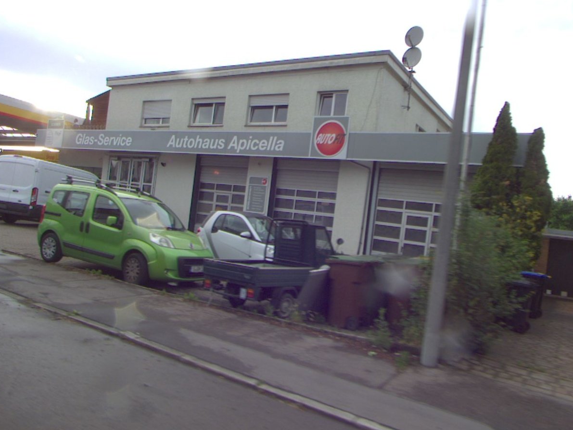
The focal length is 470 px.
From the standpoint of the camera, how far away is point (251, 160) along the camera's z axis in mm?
19632

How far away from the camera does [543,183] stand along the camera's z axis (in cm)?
1290

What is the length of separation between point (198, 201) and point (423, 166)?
10.3m

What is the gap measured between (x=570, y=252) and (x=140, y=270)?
16554 mm

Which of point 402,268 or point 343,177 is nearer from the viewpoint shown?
point 402,268

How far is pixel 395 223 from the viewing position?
18869 mm

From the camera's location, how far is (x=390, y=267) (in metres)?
7.51

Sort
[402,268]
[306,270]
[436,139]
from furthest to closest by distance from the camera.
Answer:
[436,139], [306,270], [402,268]

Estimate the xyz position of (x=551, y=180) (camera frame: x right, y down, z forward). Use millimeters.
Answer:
(7228, -904, 12918)

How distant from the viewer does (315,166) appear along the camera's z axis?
1833 centimetres

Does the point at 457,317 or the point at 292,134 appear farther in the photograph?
the point at 292,134

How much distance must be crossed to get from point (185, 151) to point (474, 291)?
51.4 feet

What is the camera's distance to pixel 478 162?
14157 mm

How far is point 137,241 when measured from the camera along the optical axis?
8.86 meters

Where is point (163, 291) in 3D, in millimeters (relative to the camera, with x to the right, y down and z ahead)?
(-2275, 1365, 8804)

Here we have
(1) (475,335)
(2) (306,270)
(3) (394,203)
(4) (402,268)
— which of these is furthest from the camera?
(3) (394,203)

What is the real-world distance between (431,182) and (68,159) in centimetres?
2155

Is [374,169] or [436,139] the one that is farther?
[374,169]

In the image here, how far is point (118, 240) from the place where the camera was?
357 inches

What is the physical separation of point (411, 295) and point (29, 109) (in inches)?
1099

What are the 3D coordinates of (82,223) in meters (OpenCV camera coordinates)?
(-4.08, 0.17, 9.56)

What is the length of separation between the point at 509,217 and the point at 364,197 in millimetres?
5233

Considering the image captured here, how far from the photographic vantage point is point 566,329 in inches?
404
